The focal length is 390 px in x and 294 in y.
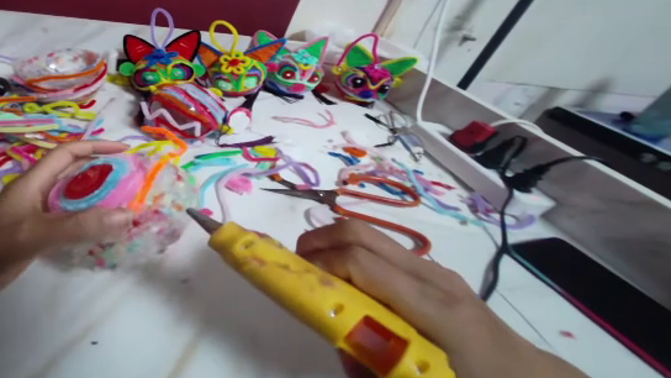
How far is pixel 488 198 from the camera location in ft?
1.698

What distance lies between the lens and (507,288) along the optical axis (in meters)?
0.430

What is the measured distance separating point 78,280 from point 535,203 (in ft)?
1.502

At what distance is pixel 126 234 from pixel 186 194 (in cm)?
4.7

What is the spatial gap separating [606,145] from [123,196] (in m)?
1.161

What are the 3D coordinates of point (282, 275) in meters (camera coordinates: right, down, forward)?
(-0.024, 0.047, 0.186)

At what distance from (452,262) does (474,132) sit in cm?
22.5

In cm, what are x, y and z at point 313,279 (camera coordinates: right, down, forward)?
(-1.2, 4.8, 19.0)

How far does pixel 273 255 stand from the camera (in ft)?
0.626

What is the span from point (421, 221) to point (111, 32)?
0.508 metres

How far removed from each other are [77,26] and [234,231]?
51.1cm

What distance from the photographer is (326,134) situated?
0.545 metres

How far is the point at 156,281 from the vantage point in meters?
0.291

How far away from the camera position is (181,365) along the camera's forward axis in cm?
26.5

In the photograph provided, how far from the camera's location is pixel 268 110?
21.56 inches

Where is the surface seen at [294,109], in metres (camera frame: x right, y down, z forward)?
(-0.052, -0.148, 0.572)

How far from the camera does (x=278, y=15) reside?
1.882 ft

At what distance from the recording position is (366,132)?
0.588 meters
